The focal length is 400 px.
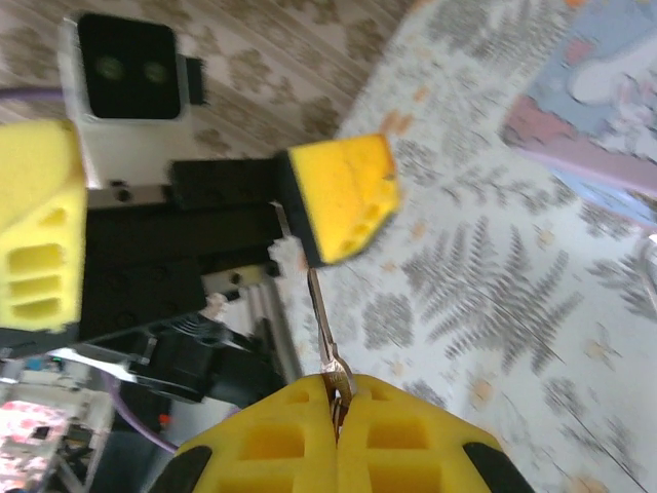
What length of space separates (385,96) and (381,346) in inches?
13.69

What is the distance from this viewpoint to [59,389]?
3.885 feet

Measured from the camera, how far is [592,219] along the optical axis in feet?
0.733

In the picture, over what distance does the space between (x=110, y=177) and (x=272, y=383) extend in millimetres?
352

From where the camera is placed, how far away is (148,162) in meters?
0.179

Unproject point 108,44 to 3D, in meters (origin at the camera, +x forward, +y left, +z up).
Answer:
(0.161, 0.091, 0.082)

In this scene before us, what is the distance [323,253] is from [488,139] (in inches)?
8.58

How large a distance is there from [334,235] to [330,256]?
0.010m

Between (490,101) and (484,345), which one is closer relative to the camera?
(484,345)

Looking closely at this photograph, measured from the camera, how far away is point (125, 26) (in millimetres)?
165

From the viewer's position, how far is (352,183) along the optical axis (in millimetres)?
159

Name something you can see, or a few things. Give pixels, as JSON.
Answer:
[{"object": "key", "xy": [323, 327]}]

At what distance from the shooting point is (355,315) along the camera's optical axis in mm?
386

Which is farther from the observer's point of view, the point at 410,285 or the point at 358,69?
the point at 358,69

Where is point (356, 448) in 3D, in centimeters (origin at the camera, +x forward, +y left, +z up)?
(6.3, -0.4, -3.2)

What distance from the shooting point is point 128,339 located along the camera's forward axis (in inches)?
14.28

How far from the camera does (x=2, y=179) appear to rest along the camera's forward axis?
0.082m

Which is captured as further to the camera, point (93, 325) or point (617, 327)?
point (617, 327)
